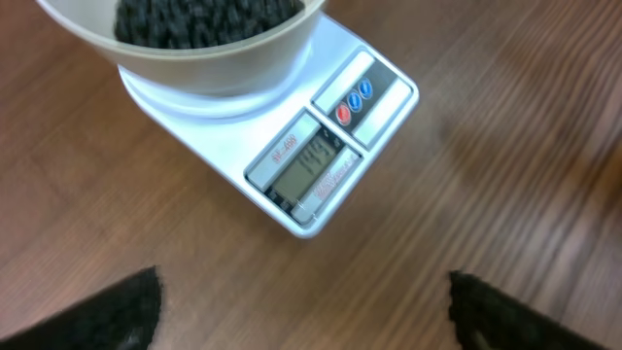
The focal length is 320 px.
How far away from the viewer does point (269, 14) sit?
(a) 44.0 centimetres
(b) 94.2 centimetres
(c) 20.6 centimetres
c

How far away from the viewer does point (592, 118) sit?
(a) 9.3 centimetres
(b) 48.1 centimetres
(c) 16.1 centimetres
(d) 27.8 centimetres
d

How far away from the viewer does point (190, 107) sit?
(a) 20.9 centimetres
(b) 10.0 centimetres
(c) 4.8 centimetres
a

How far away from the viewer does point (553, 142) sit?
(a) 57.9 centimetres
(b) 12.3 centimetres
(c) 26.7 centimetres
c

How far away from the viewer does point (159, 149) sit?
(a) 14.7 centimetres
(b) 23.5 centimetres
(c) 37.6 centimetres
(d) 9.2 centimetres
b

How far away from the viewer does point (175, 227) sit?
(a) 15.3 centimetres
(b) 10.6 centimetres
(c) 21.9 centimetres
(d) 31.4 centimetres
c

